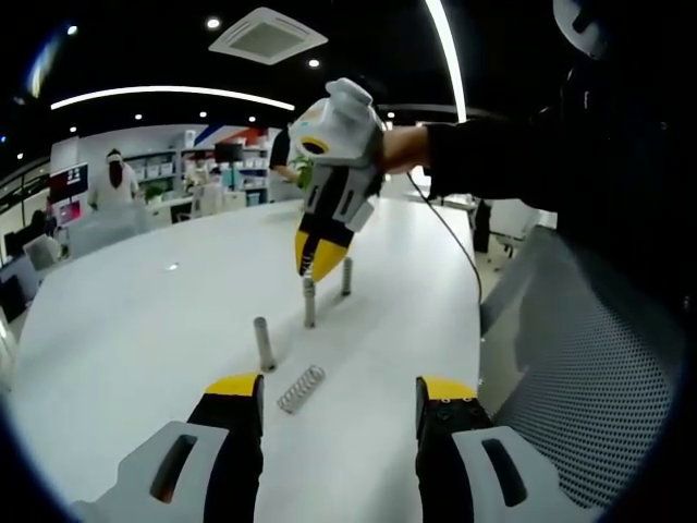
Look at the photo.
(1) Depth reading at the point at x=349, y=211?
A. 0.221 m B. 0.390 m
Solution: A. 0.221 m
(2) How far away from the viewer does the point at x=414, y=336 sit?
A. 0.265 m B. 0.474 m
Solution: A. 0.265 m
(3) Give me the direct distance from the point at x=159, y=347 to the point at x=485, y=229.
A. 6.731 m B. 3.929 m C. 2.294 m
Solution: B. 3.929 m
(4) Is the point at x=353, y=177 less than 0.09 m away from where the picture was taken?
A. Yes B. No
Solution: B. No
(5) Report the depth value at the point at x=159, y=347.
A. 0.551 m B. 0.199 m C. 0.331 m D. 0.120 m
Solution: B. 0.199 m
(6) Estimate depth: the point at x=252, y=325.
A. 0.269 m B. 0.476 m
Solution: A. 0.269 m
